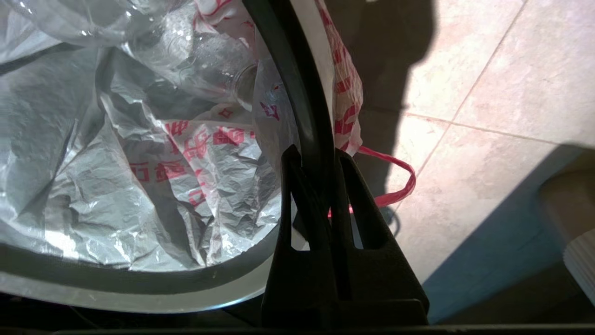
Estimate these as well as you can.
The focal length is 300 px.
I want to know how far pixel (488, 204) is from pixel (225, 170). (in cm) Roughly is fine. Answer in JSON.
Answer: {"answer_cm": 52}
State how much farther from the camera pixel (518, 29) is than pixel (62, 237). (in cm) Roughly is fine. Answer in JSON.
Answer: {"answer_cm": 14}
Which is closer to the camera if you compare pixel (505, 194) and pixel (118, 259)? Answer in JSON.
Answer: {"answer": "pixel (118, 259)"}
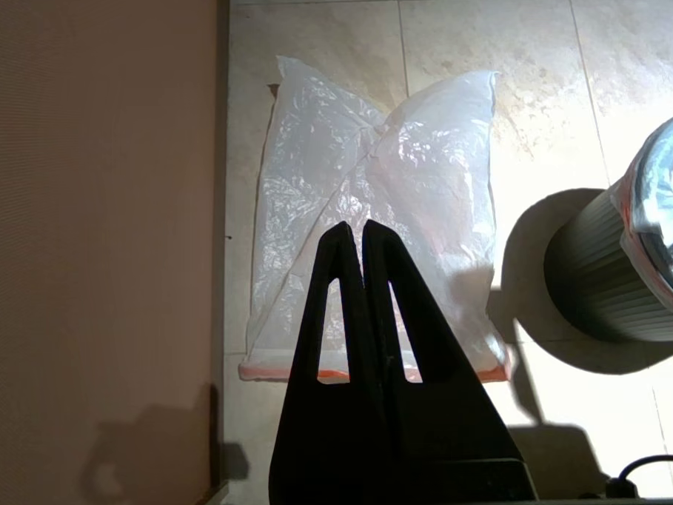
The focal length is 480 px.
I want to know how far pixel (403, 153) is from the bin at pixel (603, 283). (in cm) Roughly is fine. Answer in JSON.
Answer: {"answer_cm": 30}
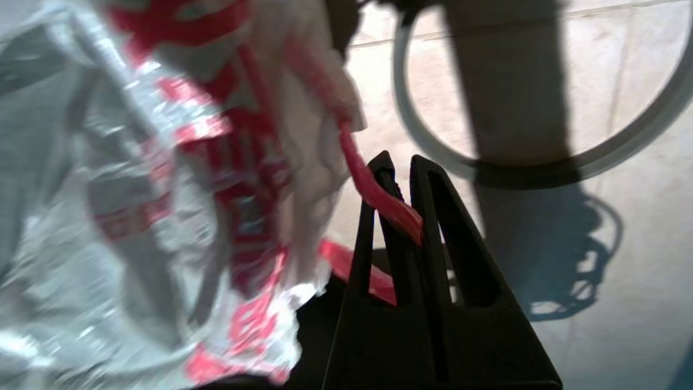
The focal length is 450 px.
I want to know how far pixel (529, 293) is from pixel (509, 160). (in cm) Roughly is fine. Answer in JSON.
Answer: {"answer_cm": 22}
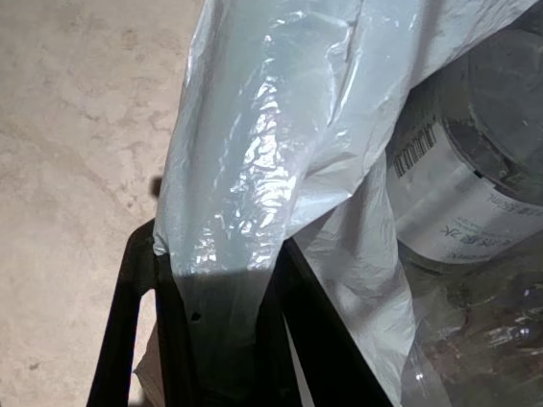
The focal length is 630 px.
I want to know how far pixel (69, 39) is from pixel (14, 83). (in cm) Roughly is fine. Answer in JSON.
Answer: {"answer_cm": 6}
